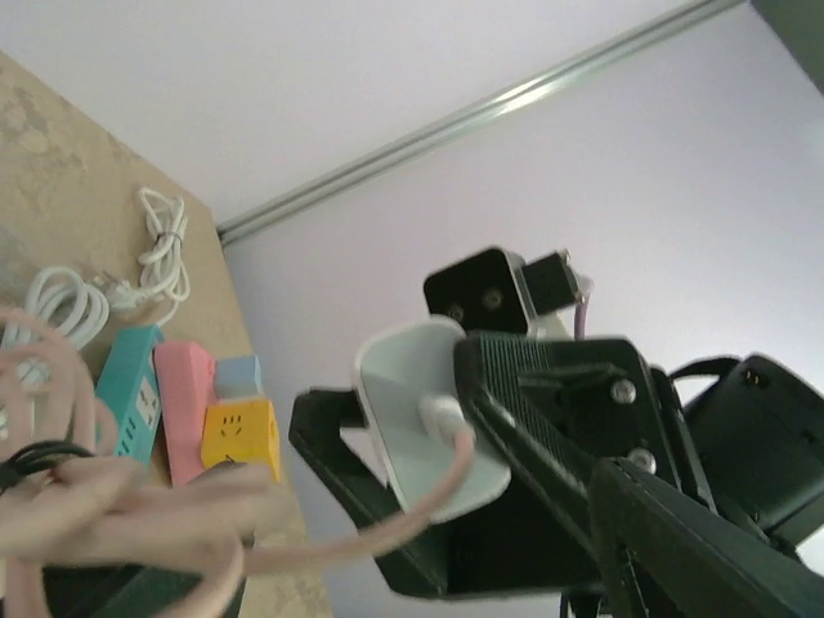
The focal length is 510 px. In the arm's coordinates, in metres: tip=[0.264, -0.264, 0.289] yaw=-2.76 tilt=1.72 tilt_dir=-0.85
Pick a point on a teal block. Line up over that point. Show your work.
Teal block: pixel (128, 386)
Where the gripper would land: (420, 488)
Offset right in the image ≈ -0.056 m
Offset up in the image ≈ 0.290 m
Image right, in the arm's axes = (cos(yaw), sin(yaw)) = (cos(-2.76), sin(-2.76)) = (-0.928, -0.372)
Image up, in the arm's axes = (-sin(yaw), cos(yaw)) = (0.372, -0.928)
Move = offset right * image right + offset up * image up = -0.056 * (-0.928, -0.372) + 0.290 * (0.372, -0.928) = (0.160, -0.248) m
Goal = tip + move = (0.264, -0.264) + (0.160, -0.248) = (0.424, -0.512) m
Distance to move = sqrt(0.160^2 + (-0.248)^2) = 0.295 m
Already lined up (within 0.02 m)? 0.295 >= 0.02, so no
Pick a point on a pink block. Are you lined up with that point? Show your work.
Pink block: pixel (184, 399)
Where the gripper would land: (420, 488)
Offset right in the image ≈ -0.027 m
Offset up in the image ≈ 0.335 m
Image right, in the arm's axes = (cos(yaw), sin(yaw)) = (cos(-2.76), sin(-2.76)) = (-0.928, -0.372)
Image up, in the arm's axes = (-sin(yaw), cos(yaw)) = (0.372, -0.928)
Move = offset right * image right + offset up * image up = -0.027 * (-0.928, -0.372) + 0.335 * (0.372, -0.928) = (0.150, -0.301) m
Goal = tip + move = (0.264, -0.264) + (0.150, -0.301) = (0.414, -0.565) m
Distance to move = sqrt(0.150^2 + (-0.301)^2) = 0.336 m
Lined up (within 0.02 m)? 0.336 >= 0.02, so no
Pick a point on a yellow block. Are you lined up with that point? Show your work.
Yellow block: pixel (241, 438)
Where the gripper would land: (420, 488)
Offset right in the image ≈ 0.025 m (measured parallel to the ground, though from here the point appears left of the landing spot)
Offset up in the image ≈ 0.340 m
Image right, in the arm's axes = (cos(yaw), sin(yaw)) = (cos(-2.76), sin(-2.76)) = (-0.928, -0.372)
Image up, in the arm's axes = (-sin(yaw), cos(yaw)) = (0.372, -0.928)
Move = offset right * image right + offset up * image up = 0.025 * (-0.928, -0.372) + 0.340 * (0.372, -0.928) = (0.103, -0.325) m
Goal = tip + move = (0.264, -0.264) + (0.103, -0.325) = (0.367, -0.589) m
Distance to move = sqrt(0.103^2 + (-0.325)^2) = 0.341 m
Lined up (within 0.02 m)? 0.341 >= 0.02, so no
